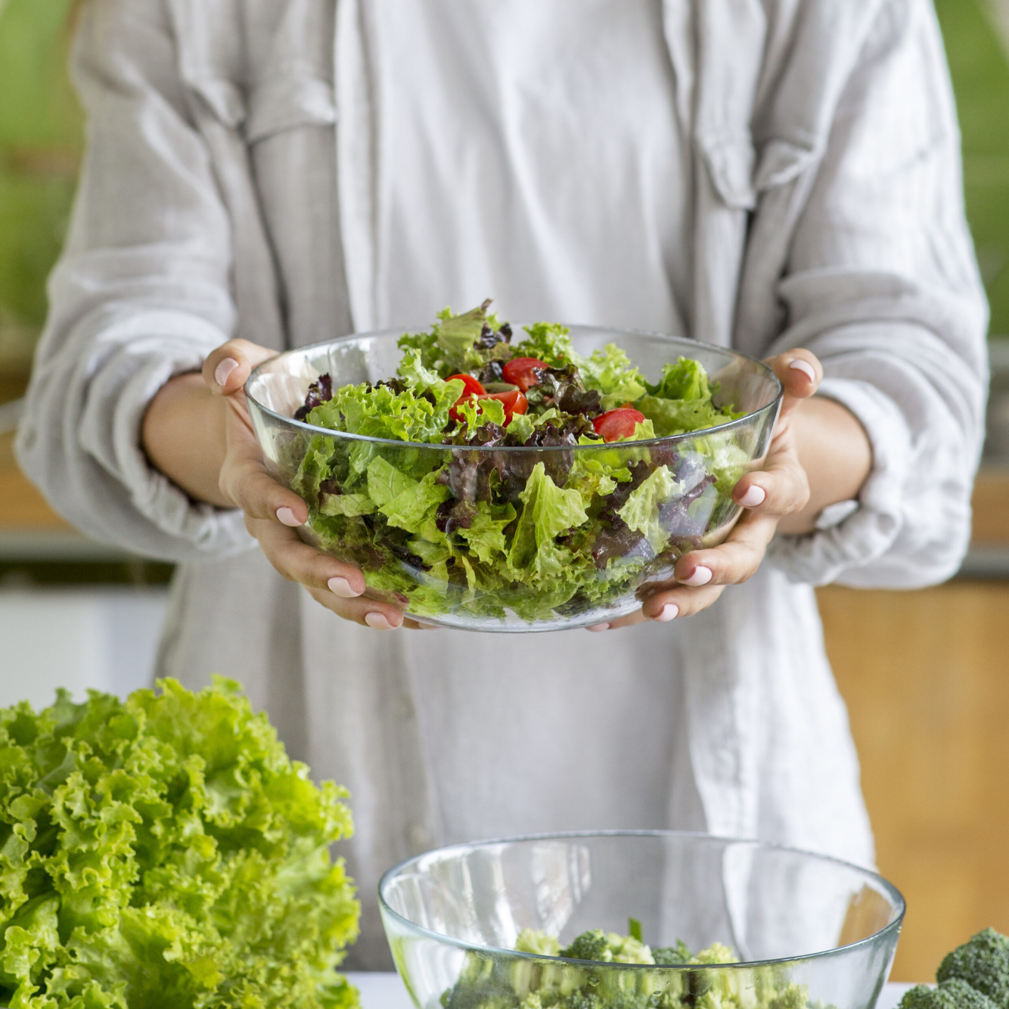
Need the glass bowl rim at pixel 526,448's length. 25.0 cm
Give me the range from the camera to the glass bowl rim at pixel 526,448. 80.9 cm
